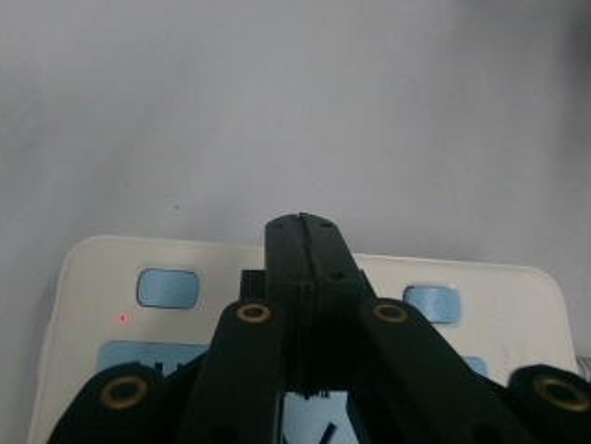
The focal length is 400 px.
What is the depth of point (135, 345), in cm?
11.6
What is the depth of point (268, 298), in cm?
7.9
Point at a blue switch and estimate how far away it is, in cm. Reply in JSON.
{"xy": [167, 285], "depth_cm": 12.3}
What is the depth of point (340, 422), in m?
0.12
